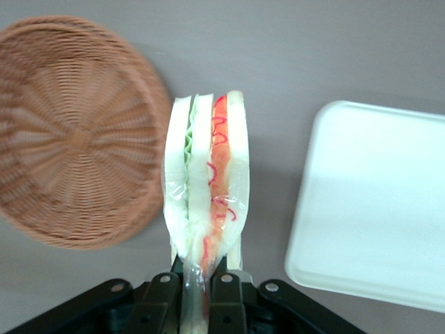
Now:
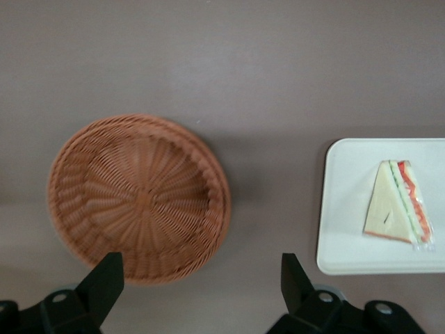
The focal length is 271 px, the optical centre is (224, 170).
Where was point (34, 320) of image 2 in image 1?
on the gripper
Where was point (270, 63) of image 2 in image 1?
out of view
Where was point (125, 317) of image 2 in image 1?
[41, 287]
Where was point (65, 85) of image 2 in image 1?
out of view
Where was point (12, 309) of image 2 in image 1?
on the gripper
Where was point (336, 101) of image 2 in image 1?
[337, 52]
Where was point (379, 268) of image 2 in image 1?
[368, 291]
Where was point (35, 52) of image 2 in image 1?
out of view
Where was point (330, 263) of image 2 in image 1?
[304, 272]
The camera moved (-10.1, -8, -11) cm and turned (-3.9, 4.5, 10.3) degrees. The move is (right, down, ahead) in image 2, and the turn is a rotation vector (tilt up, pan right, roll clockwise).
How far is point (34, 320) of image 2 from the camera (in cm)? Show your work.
Match in image 1: it moves with the camera, so can't triangulate
Depth ≈ 9.8 cm
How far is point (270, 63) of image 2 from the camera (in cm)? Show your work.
Match in image 1: out of view, so can't triangulate
Depth ≈ 43.7 cm
